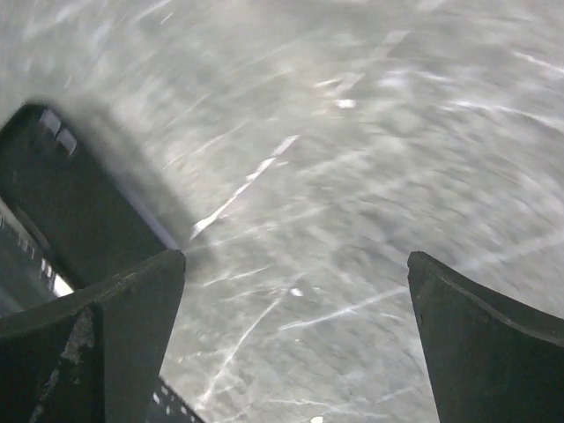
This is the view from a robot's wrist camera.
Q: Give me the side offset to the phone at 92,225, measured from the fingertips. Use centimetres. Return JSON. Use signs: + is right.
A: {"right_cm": -15.0}
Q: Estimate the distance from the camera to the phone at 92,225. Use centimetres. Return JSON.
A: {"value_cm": 27.2}
